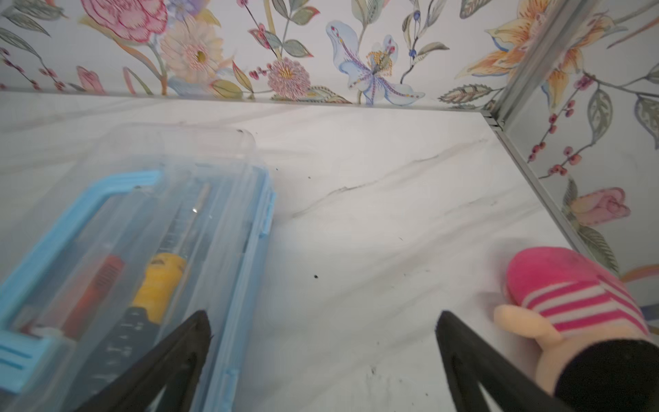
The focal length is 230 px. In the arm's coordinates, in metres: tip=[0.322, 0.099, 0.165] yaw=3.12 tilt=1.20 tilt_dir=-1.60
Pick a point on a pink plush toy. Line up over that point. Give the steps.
Pink plush toy: pixel (577, 311)
Where the gripper would land: (316, 375)
Offset right in the picture ≈ 0.213 m
Offset up in the picture ≈ 0.032 m
Picture right, in the arm's axes = (cos(yaw), sin(yaw)) = (cos(3.12), sin(3.12)) = (-1.000, 0.022)
Picture up, in the arm's axes = (-sin(yaw), cos(yaw)) = (-0.022, -1.000)
Move = offset right × picture right + offset up × picture up = 0.213 × (-1.000, 0.022) + 0.032 × (-0.022, -1.000) = (-0.214, -0.027) m
Target = tip + move = (0.322, 0.099) + (-0.214, -0.027) = (0.108, 0.072) m
Length of the move = √((-0.214)² + (-0.027)²) = 0.216 m
Lined up before moving (within 0.02 m)? 0.216 ≥ 0.02, so no
